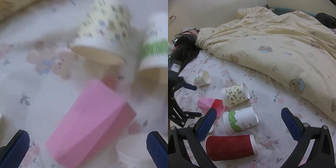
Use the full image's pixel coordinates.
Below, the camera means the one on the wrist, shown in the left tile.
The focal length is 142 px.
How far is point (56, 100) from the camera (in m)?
0.19
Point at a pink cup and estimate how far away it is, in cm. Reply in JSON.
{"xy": [90, 123], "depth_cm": 13.4}
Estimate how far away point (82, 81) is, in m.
0.20
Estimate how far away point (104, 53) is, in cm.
14.8
